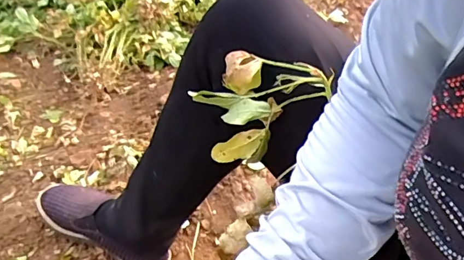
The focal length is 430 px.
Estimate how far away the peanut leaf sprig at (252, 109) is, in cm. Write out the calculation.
Edge pixels: (187, 94), (331, 94)
Actual size: about 13.7 cm
Apparent size = 331 - 187 = 144 px
Distance = focal length * actual size / apparent size = 430 * 13.7 / 144 = 40.9 cm
